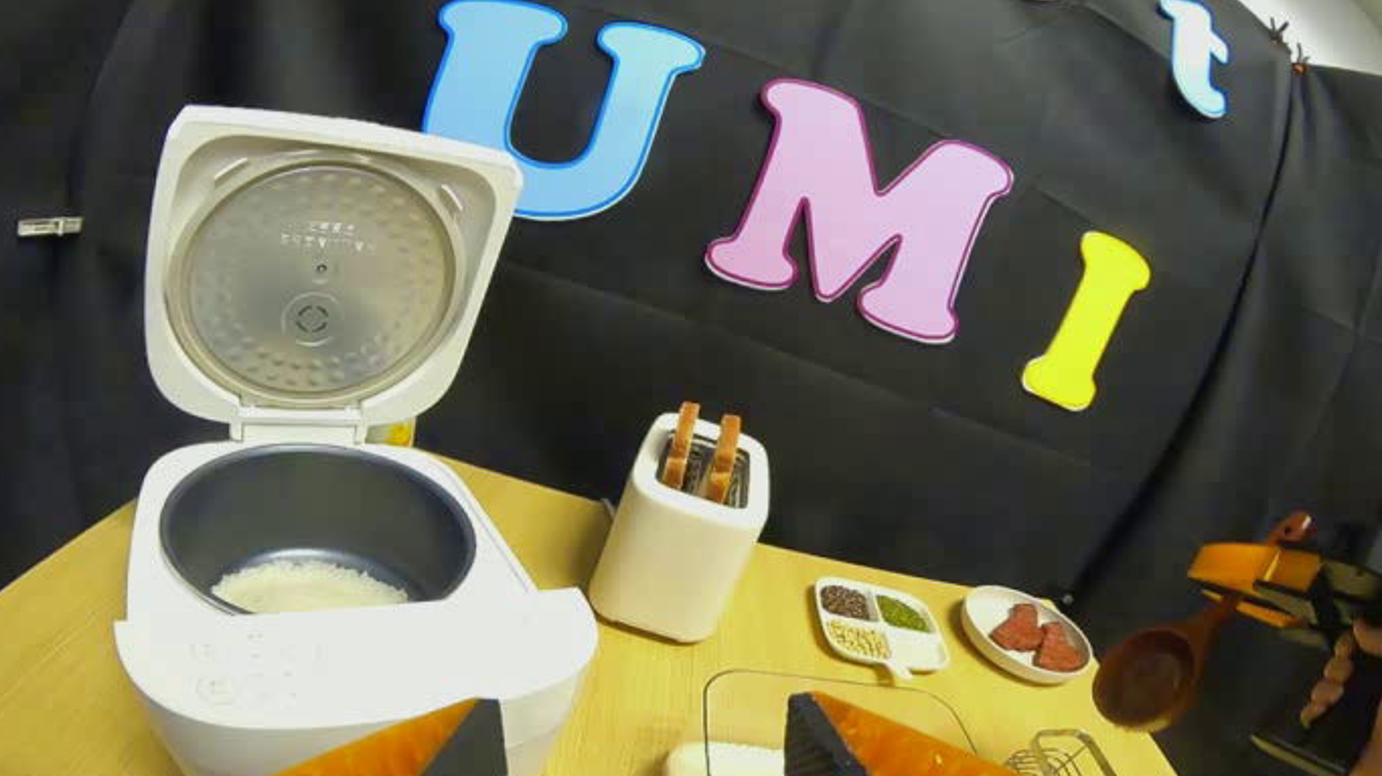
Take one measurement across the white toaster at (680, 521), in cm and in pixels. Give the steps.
True size ≈ 11.9 cm
Endpoints: (619, 499), (752, 548)
Apparent size = √((752 − 619)² + (548 − 499)²) = 142 px
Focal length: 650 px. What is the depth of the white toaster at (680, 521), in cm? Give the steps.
Distance from the camera = focal length × true size / apparent size = 650 × 11.9 / 142 = 54.5 cm
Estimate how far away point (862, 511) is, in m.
0.848
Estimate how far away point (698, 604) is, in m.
0.541
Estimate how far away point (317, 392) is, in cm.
42.9
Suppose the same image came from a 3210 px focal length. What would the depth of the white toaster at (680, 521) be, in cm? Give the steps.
Distance from the camera = focal length × true size / apparent size = 3210 × 11.9 / 142 = 269.0 cm
